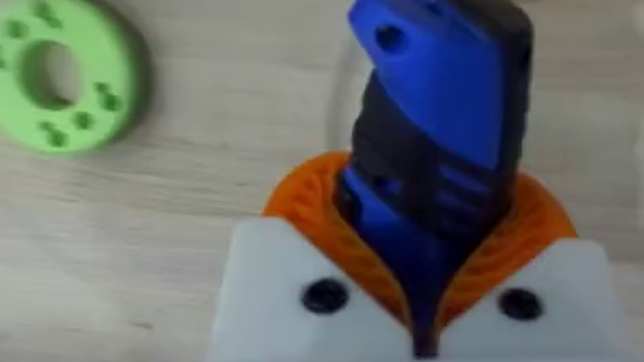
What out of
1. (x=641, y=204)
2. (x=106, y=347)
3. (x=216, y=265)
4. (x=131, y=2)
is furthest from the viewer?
(x=106, y=347)

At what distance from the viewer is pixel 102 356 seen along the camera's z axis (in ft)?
1.38

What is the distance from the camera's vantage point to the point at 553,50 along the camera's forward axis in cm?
31.4

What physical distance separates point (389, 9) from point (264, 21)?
195mm

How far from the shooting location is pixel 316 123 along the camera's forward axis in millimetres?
352

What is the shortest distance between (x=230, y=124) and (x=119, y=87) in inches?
2.37

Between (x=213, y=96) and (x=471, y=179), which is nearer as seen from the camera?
(x=471, y=179)

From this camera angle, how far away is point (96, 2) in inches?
14.01

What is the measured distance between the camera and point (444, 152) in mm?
160

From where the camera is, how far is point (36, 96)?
0.36 metres

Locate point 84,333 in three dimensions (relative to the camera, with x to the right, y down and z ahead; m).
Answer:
(-0.145, 0.094, 0.418)

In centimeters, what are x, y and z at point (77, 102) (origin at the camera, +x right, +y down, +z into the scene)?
(-13.7, -4.5, 37.2)

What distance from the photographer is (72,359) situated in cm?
42.5

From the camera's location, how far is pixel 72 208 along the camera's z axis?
1.300 ft

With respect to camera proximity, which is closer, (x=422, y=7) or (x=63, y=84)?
(x=422, y=7)

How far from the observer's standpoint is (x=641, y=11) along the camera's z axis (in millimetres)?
299

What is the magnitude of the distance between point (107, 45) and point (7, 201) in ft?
0.42

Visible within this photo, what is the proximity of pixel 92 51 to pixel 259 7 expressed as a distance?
3.54 inches

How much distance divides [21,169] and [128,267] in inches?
3.35

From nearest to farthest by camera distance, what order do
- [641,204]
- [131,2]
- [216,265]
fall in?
[641,204]
[131,2]
[216,265]

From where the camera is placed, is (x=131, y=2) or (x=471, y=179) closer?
(x=471, y=179)

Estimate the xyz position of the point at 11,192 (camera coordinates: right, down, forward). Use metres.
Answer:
(-0.183, 0.006, 0.401)

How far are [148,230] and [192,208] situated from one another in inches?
1.24
